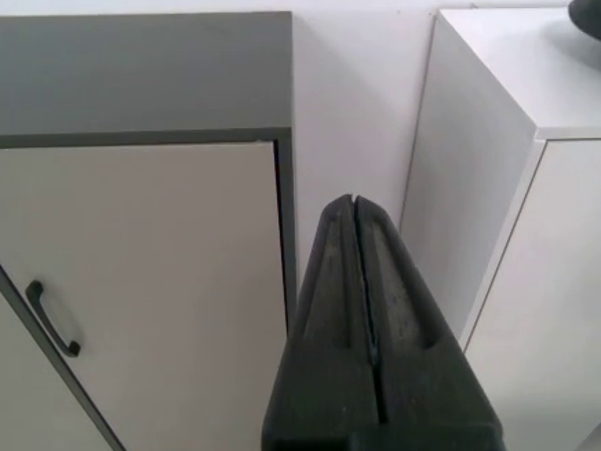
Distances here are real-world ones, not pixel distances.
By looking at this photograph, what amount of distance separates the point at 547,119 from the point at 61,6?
0.471 metres

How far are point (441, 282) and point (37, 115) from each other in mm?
383

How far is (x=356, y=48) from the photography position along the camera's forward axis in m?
0.494

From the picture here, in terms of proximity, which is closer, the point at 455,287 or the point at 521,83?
the point at 521,83

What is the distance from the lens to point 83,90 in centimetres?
33.8

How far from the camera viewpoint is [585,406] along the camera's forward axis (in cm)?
51.8

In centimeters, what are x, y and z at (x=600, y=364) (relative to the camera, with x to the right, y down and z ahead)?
(31.8, 14.8, 45.7)

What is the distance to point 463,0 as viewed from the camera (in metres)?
0.462

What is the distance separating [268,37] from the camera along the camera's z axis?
411 millimetres

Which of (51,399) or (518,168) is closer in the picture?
(518,168)

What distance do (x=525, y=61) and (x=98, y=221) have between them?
0.348m

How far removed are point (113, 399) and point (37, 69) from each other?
33.0 cm

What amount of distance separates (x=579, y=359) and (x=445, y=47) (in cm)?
34.4

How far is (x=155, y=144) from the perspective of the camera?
288mm

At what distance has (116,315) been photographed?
390 millimetres

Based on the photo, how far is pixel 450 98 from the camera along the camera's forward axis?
424 mm

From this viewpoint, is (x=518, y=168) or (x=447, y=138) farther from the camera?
(x=447, y=138)

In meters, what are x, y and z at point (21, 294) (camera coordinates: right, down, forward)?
(-0.229, 0.057, 0.375)

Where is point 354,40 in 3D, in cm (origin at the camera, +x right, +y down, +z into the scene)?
(6.0, -20.1, 48.9)

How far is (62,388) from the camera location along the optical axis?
1.526ft

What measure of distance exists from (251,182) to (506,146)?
0.181 metres
